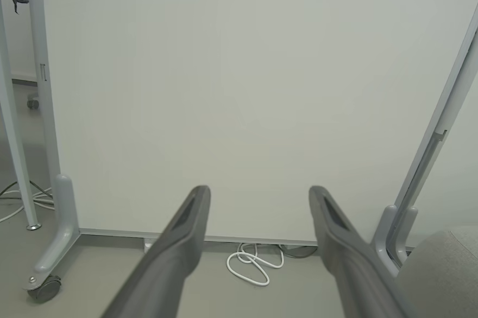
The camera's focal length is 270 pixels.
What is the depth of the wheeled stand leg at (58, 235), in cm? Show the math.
Physical span ~ 28.7 cm
Opposite edges: (40, 301), (72, 185)
Apparent span = sqrt((72 - 40)**2 + (301 - 185)**2) = 120 px
Depth = focal length * physical span / apparent span = 270 * 28.7 / 120 = 64.6 cm
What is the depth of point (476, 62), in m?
0.684
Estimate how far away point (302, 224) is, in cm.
84.5
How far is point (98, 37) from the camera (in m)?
0.554
